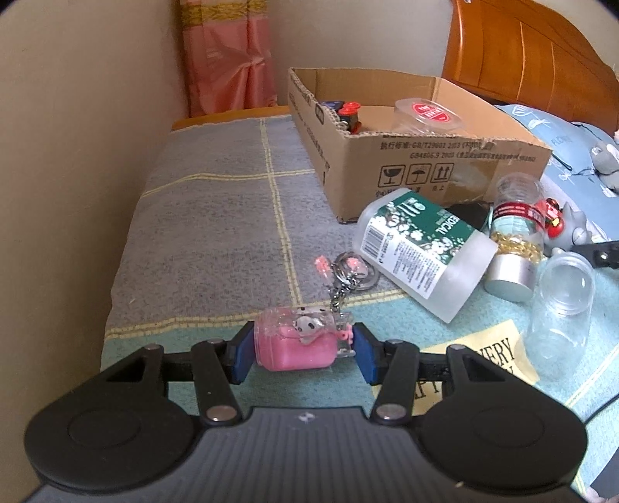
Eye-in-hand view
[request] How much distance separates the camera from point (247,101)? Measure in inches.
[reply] Somewhere near 26.4 in.
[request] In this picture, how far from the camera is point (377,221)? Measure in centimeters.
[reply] About 17.3 cm.
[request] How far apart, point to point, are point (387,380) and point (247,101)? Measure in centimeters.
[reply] Somewhere around 77.1 cm.
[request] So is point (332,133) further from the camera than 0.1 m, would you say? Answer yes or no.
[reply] Yes.
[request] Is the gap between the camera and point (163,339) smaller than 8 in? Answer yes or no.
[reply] Yes.
